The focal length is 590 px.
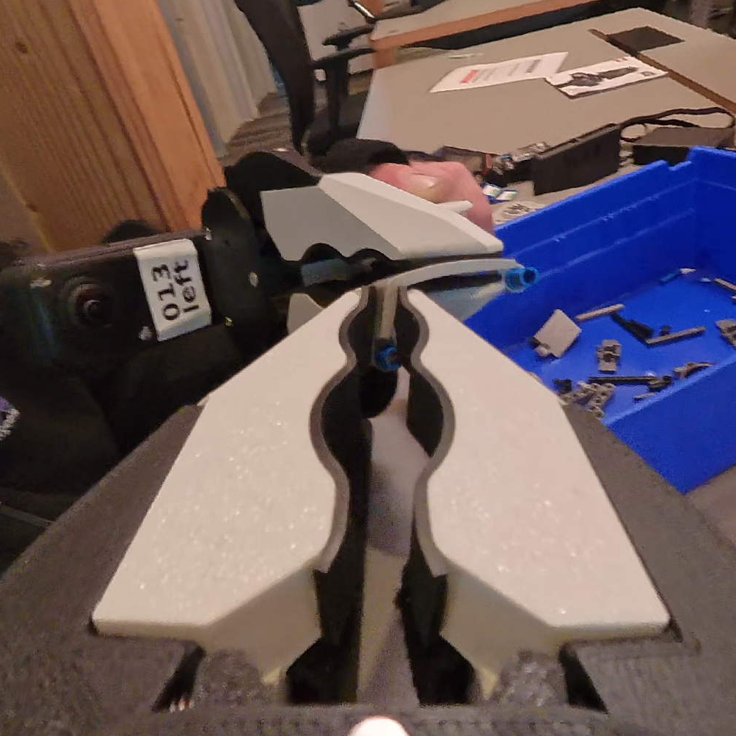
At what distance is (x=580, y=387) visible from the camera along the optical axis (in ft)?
1.38

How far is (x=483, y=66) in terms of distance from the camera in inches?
56.33

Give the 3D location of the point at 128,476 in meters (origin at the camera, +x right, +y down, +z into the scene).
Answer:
(-0.032, 0.015, 0.083)

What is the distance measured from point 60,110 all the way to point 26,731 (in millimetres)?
667

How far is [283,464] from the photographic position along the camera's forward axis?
8.4cm

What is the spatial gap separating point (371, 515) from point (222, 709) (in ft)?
1.10

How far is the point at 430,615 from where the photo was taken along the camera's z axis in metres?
0.08

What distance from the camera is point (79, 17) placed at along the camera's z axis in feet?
1.78

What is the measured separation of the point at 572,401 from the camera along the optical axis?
0.41m

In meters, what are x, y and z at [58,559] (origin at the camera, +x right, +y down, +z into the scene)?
(-0.036, 0.022, 0.072)

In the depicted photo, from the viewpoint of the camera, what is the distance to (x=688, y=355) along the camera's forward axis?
423 mm

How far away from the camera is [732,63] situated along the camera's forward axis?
98.6 cm

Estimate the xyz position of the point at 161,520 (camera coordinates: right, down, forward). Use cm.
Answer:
(-2.6, 1.9, 7.6)

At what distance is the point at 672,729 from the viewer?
2.17 inches
